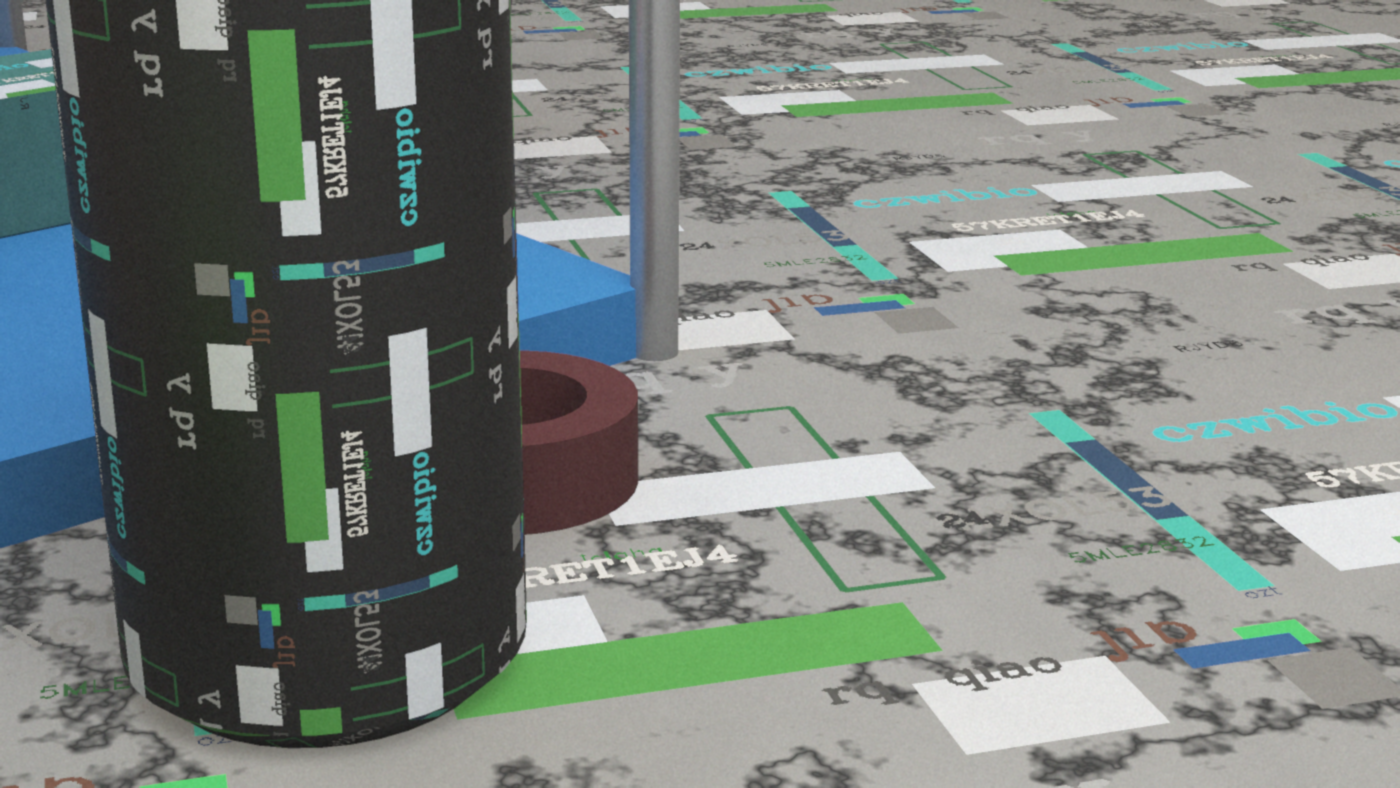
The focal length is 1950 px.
Please estimate how far the surface at (x=451, y=424) lies from the surface at (x=493, y=119). -> 4.6 cm or so.
How far back from the lens is the surface at (x=908, y=29)? -> Roughly 85.7 cm from the viewpoint.
Which is closest to the camera between the surface at (x=561, y=294) and the surface at (x=1118, y=3)? -> The surface at (x=561, y=294), I think.
the surface at (x=451, y=424) further than 50 cm from cam
Answer yes or no. -> No.
please estimate depth for the surface at (x=412, y=550) -> 29.7 cm.
The surface at (x=412, y=550) from the surface at (x=1118, y=3), distance? -> 69.9 cm
How far away does the surface at (x=493, y=119) sit from the point where this was shot? -> The surface at (x=493, y=119) sits about 29.0 cm away.
From where this photo was taken, how far away is the surface at (x=947, y=686)? -> It's roughly 33.0 cm from the lens.
